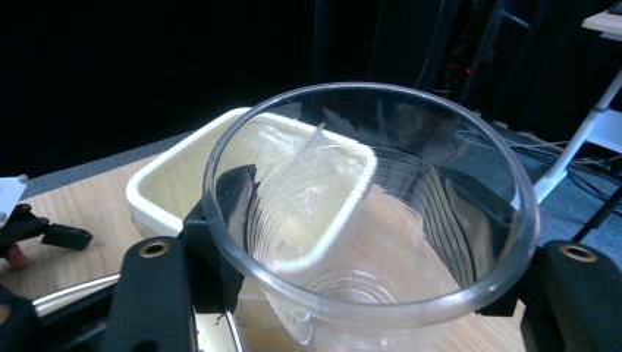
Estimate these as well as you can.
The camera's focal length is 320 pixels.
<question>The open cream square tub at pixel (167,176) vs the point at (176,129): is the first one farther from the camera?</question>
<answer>no</answer>
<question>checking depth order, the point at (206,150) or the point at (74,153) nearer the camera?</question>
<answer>The point at (206,150) is closer to the camera.</answer>
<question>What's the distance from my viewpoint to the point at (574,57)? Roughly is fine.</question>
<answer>5 ft from the camera.</answer>
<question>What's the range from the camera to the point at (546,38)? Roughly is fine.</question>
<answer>About 5 ft.</answer>
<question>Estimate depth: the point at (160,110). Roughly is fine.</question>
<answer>The camera is 4 ft from the point at (160,110).</answer>
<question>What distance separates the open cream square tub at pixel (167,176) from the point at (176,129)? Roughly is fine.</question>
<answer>Approximately 4 ft.</answer>
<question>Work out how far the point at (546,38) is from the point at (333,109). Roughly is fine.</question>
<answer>approx 6 ft</answer>
